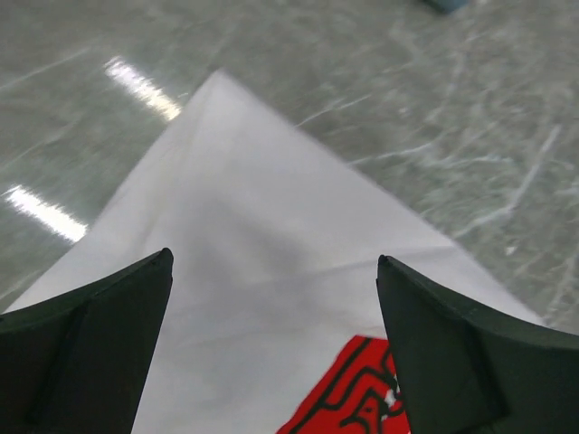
Which of the surface at (344,338) and the surface at (24,54) is at the greater distance from the camera?
1: the surface at (24,54) 2: the surface at (344,338)

2

Which of the surface at (458,275) and the surface at (211,112) is at the greater distance from the camera?
1: the surface at (211,112) 2: the surface at (458,275)

2

Which of the surface at (135,188) and the surface at (423,236) is at the greater distance from the camera?
1: the surface at (423,236) 2: the surface at (135,188)

1

Tell me the distance between the surface at (458,275) and the surface at (423,236).
1: 3 cm 2: 5 cm

2

If I'm looking through this camera, how far away is the surface at (167,44)?
1: 22 cm 2: 46 cm

1

